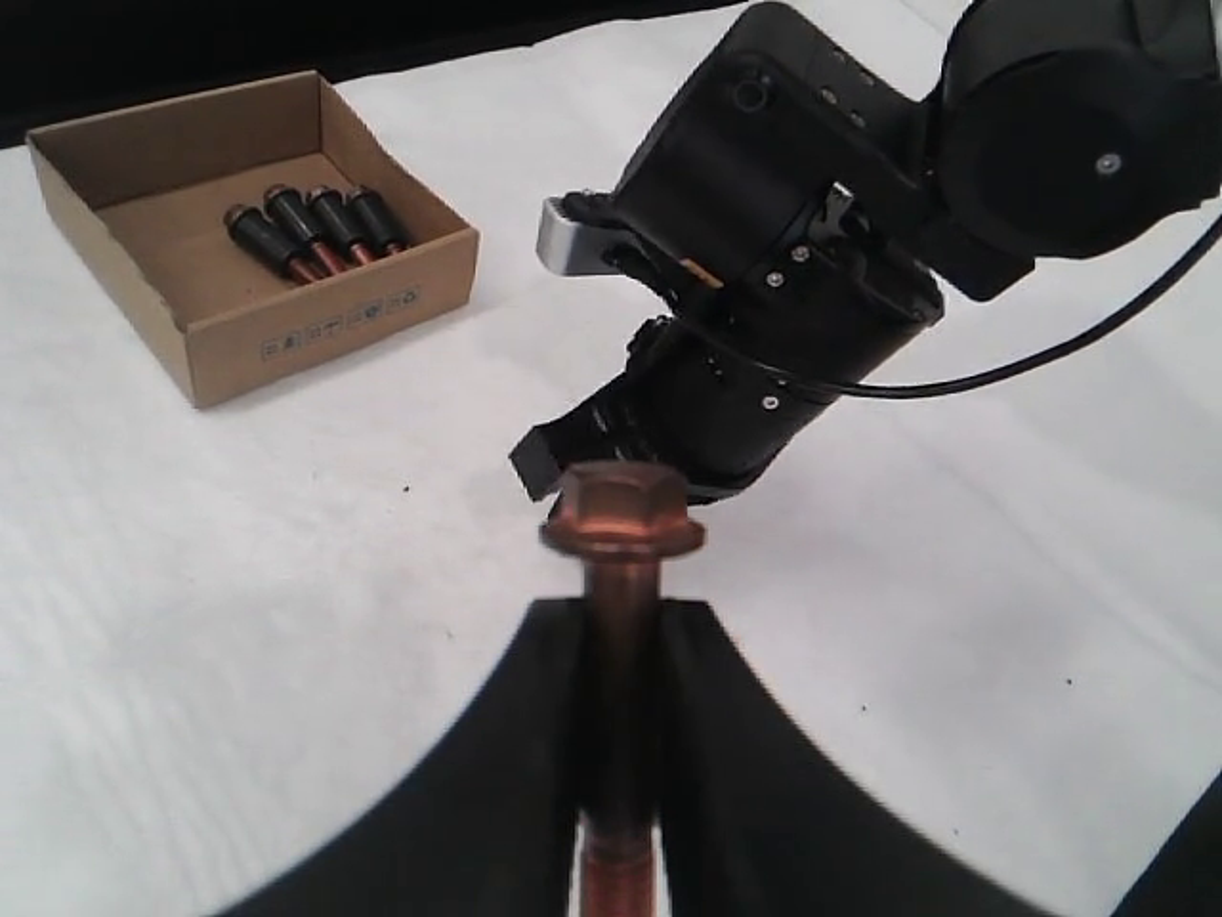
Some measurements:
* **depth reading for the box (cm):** 49.3
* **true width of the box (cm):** 15.4
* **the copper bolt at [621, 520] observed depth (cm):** 10.6
